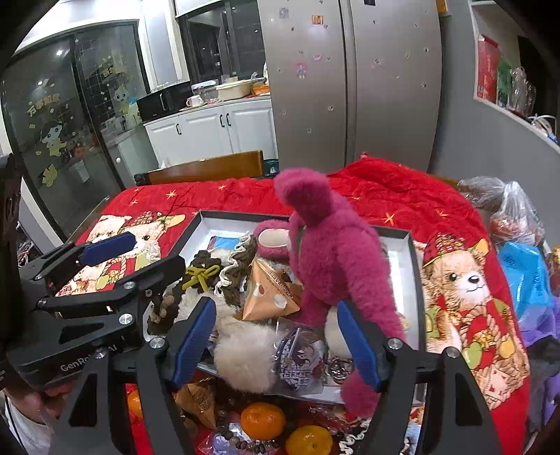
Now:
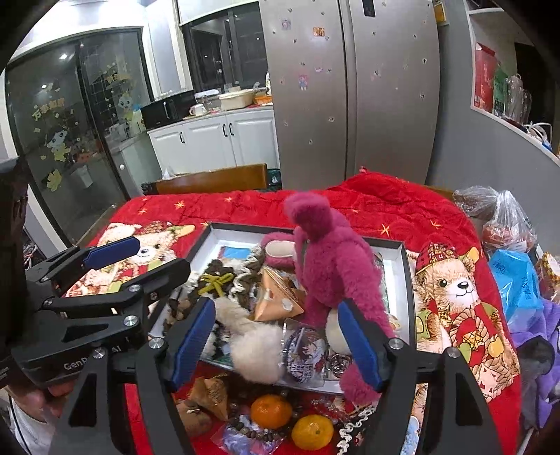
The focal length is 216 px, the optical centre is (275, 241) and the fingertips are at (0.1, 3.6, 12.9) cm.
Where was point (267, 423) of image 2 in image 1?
[258, 434]
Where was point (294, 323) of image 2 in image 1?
[288, 322]
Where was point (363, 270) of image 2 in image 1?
[370, 261]
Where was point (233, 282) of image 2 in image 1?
[219, 275]
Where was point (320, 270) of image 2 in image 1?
[319, 261]
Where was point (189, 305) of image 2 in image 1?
[173, 301]
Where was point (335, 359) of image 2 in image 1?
[336, 363]
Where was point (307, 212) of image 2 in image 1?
[303, 191]
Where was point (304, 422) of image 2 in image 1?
[300, 433]
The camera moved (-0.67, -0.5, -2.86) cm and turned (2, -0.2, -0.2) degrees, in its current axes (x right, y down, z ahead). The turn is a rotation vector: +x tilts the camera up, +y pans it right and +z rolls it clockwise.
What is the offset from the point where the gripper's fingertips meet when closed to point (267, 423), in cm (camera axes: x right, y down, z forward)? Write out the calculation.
Same point in image 1: (258, 434)
Lens distortion: too large to triangulate
Depth by eye ≈ 15.0 cm
Right of the camera ≈ -0.8 cm
Down from the camera ≈ 17.3 cm
From the fingertips = (right, down, depth) - fingertips = (-0.8, 17.3, 15.0) - (0.1, 3.6, 12.9) = (-0.9, 13.7, 2.1) cm
Between the fingers? no
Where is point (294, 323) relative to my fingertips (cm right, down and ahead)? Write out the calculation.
Same point in image 1: (288, 322)
Lens distortion: small
With the camera's turn undone = (288, 322) rotated by (-2, 0.2, 0.2) degrees = (289, 331)
Parallax in y = 331 - 323 = 8 px, too small to triangulate
Depth by eye ≈ 19.6 cm
Right of the camera ≈ 1.8 cm
Down from the camera ≈ 7.8 cm
From the fingertips = (right, down, depth) - fingertips = (1.8, 7.8, 19.6) - (0.1, 3.6, 12.9) = (1.7, 4.2, 6.7) cm
Between the fingers? no
